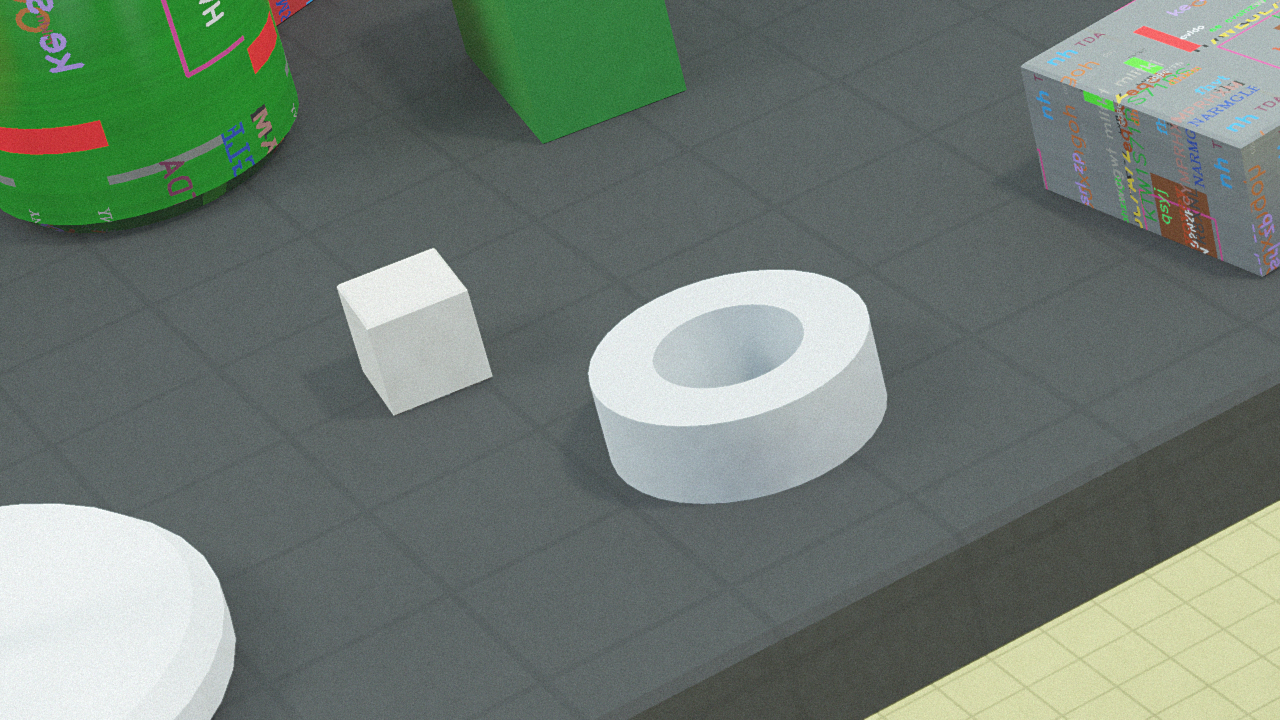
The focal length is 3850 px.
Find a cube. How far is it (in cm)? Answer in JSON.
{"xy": [414, 331], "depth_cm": 83.2}
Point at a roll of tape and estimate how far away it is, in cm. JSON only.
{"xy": [738, 386], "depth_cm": 77.9}
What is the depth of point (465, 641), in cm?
75.8
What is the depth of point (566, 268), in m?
0.878
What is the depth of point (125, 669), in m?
0.744
